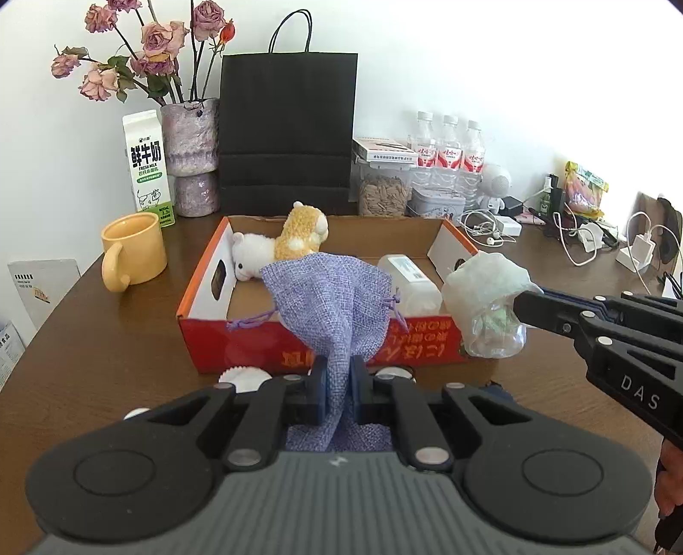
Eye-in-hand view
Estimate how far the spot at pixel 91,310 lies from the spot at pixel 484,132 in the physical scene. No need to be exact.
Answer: ~856 mm
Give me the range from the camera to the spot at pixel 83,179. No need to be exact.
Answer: ~620 mm
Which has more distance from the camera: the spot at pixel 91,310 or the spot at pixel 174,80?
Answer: the spot at pixel 174,80
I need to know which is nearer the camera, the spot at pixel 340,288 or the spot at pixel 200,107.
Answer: the spot at pixel 340,288
